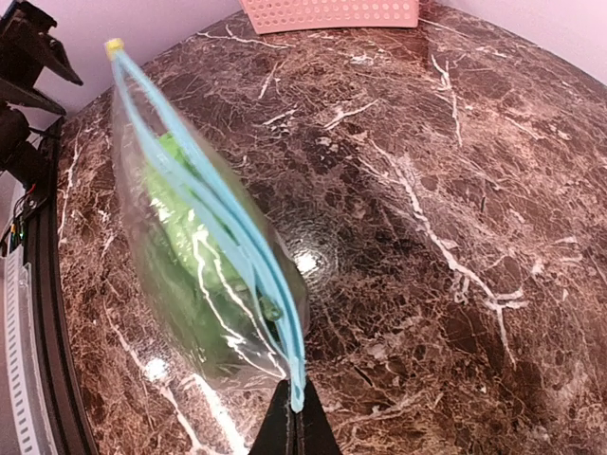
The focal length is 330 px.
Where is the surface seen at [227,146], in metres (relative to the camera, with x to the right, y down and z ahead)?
(-0.074, -0.090, 0.345)

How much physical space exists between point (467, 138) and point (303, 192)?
167 millimetres

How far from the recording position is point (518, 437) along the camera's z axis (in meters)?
0.144

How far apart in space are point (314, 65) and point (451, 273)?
0.317 metres

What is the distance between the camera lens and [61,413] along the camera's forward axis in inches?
8.72

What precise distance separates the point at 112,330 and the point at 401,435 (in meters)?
0.255

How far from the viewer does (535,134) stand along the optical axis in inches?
10.08

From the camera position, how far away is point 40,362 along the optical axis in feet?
0.839

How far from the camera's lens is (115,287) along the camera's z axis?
0.283 metres

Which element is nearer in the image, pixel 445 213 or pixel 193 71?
pixel 445 213

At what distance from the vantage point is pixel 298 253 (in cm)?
25.5

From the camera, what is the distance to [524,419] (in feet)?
0.487

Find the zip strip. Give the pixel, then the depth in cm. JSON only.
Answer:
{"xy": [299, 393], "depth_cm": 8.0}

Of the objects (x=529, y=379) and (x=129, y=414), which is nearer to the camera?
(x=529, y=379)

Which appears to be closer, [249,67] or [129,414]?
[129,414]

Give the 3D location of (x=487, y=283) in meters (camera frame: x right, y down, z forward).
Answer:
(0.139, 0.040, 0.203)

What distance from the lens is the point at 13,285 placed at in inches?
12.84

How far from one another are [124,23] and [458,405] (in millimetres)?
789
